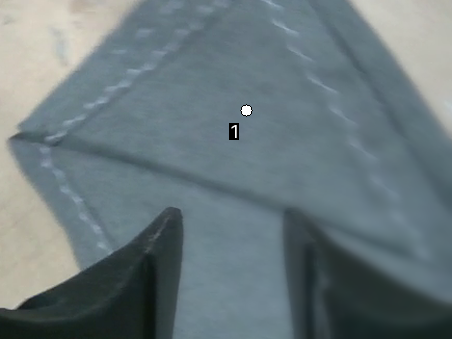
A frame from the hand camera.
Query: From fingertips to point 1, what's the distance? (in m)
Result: 0.143
